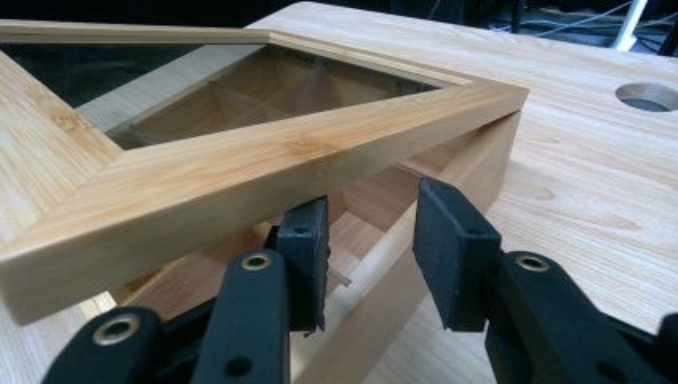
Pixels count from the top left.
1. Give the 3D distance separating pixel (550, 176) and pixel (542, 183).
1.1 centimeters
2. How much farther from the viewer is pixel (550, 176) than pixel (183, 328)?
19.9 centimeters
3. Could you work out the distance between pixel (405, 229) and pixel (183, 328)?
10.8 centimeters
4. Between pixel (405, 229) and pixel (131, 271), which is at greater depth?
Pixel (405, 229)
